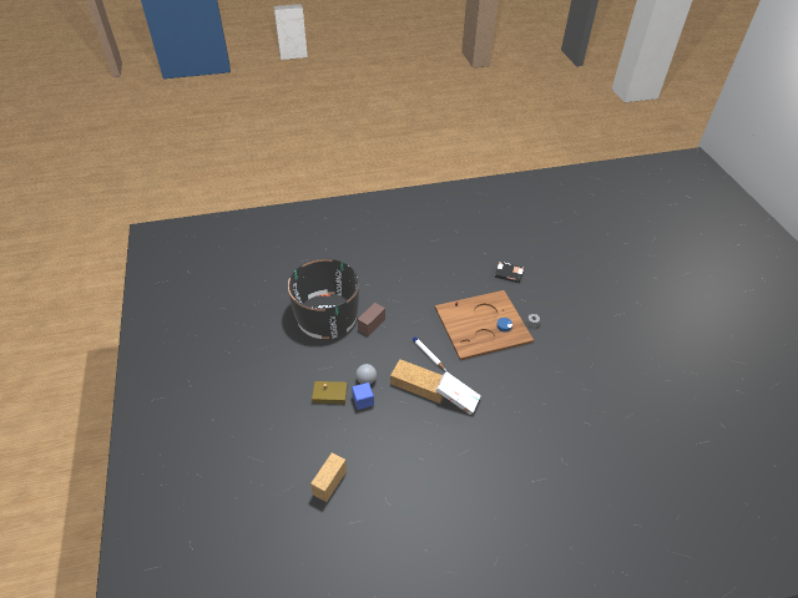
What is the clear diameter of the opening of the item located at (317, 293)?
13.9 cm

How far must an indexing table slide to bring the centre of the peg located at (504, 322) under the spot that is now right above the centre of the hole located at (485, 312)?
5.2 cm

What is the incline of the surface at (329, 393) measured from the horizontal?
4°

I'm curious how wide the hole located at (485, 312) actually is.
5.2 cm

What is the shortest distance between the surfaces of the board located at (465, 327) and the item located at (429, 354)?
3.9 cm

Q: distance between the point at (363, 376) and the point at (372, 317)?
14.8 cm

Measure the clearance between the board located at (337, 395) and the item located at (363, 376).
2.0 cm

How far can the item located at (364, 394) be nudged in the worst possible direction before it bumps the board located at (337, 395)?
1.2 cm

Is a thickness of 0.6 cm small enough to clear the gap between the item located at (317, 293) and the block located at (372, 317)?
yes

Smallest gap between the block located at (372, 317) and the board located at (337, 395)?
13.0 cm

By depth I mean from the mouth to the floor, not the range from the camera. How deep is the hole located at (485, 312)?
0.6 cm

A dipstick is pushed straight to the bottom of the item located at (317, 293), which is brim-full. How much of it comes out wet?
9.8 cm

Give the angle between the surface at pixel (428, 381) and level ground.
1°

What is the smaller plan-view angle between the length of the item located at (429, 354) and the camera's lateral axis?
53°

